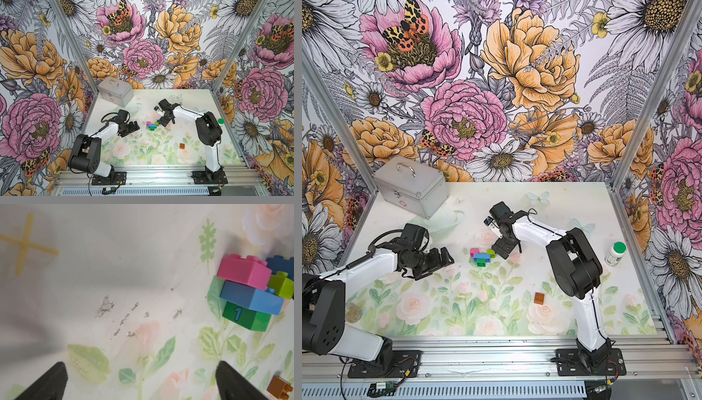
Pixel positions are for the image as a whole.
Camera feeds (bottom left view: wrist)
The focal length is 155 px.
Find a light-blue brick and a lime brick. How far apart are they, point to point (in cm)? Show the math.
Light-blue brick: at (251, 299), depth ≈ 14.1 cm
Lime brick: at (281, 286), depth ≈ 15.8 cm
Gap in the image plane ≈ 4.4 cm
Depth gap = 15.8 - 14.1 = 1.7 cm
Straight-line distance = √(gap in the image plane² + depth gap²) = √(4.4² + 1.7²) = 4.7 cm
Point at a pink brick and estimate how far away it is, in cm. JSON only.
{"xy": [244, 272], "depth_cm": 13.7}
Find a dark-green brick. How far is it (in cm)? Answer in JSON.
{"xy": [247, 317], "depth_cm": 15.6}
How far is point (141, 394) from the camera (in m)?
0.15
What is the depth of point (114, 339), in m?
0.12
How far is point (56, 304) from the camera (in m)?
0.10
